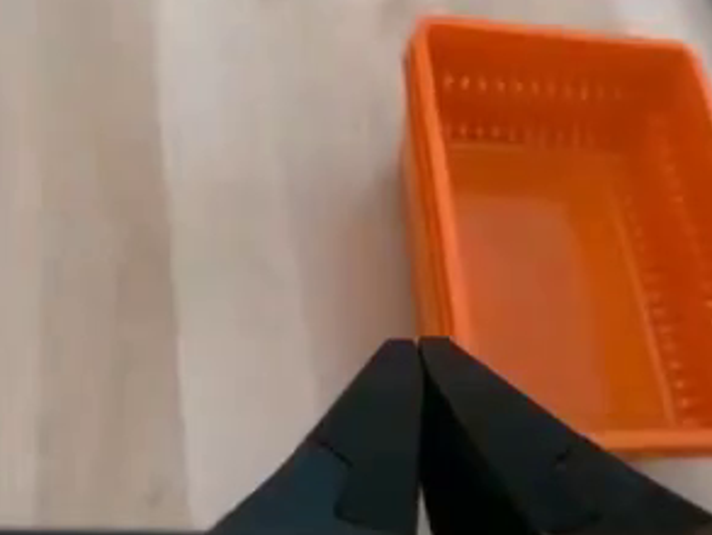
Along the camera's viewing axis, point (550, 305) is 30.1 centimeters out.
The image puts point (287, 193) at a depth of 30.3 centimeters.
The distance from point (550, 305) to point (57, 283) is 17.9 centimeters.
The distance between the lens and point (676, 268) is 27.8 centimeters.
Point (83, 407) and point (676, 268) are 20.6 centimeters apart.
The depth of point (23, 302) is 26.2 centimeters.
